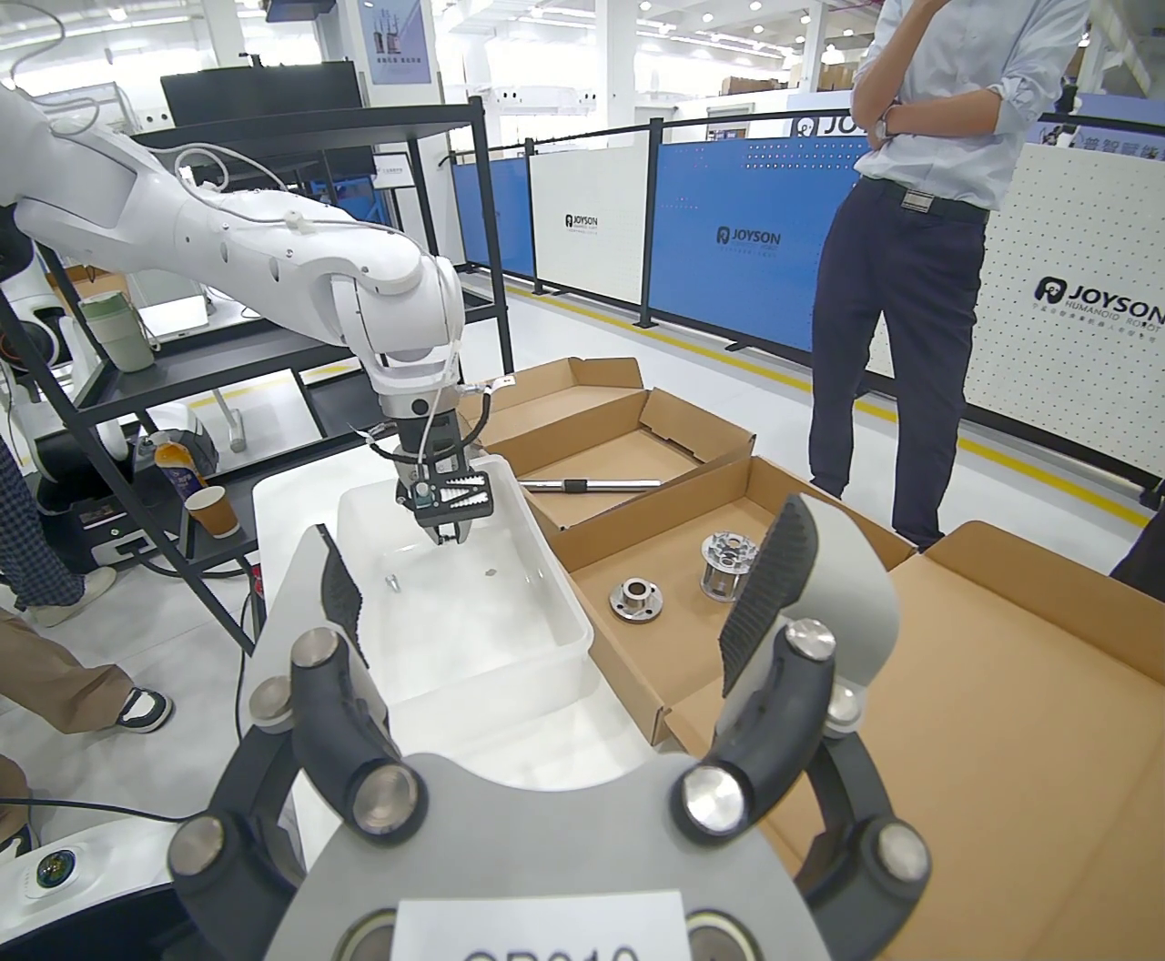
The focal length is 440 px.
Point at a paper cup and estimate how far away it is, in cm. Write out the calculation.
Pixel: (207, 505)
Endpoints: (201, 489), (224, 537)
Size in the image = sqrt((224 - 201)^2 + (537 - 489)^2) = 53 px
Physical size ≈ 11.0 cm
Depth = focal length * physical size / size in the image = 440 * 11.0 / 53 = 91.3 cm
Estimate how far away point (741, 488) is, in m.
0.591
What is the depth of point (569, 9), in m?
3.684
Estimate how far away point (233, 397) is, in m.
2.315
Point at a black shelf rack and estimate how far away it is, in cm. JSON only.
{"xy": [237, 351], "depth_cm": 81.1}
